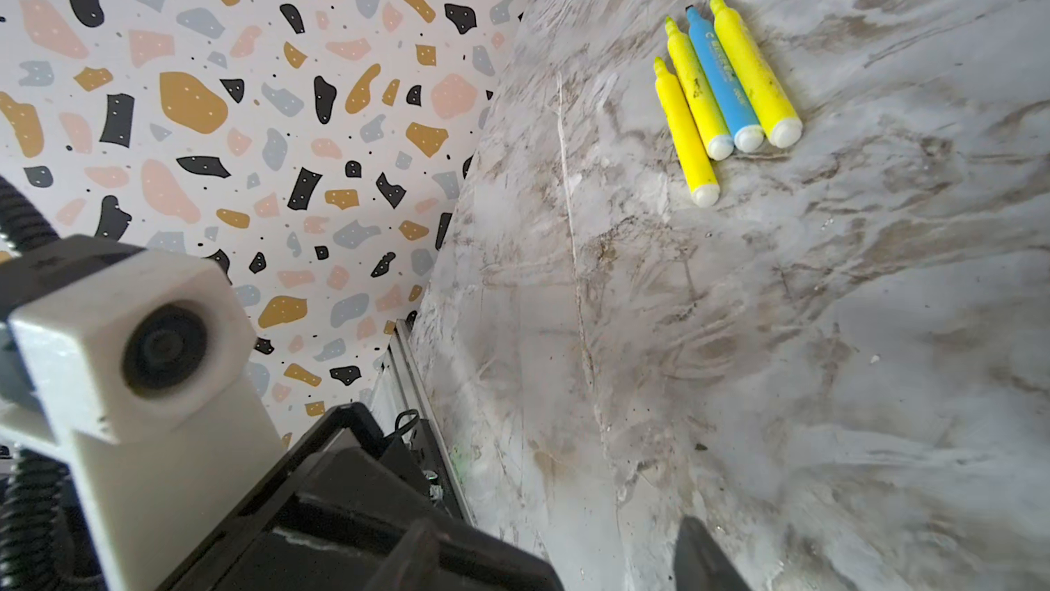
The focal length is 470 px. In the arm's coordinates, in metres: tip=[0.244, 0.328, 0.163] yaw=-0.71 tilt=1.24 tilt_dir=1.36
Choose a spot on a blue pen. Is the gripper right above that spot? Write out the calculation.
Blue pen: at (721, 79)
Going straight down, the gripper lands at: (875, 545)
Error right in the picture ≈ -0.002 m
Error up in the picture ≈ 0.219 m
Picture right, in the arm's axes = (cos(yaw), sin(yaw)) = (cos(-0.71), sin(-0.71)) = (0.758, -0.652)
Picture up, in the arm's axes = (-sin(yaw), cos(yaw)) = (0.652, 0.758)
Move = error right × picture right + error up × picture up = -0.002 × (0.758, -0.652) + 0.219 × (0.652, 0.758) = (0.141, 0.167) m
Target = tip + move = (0.244, 0.328) + (0.141, 0.167) = (0.385, 0.495) m
Length of the move = √(0.141² + 0.167²) = 0.219 m
Lined up (within 0.02 m)? 0.219 ≥ 0.02, so no
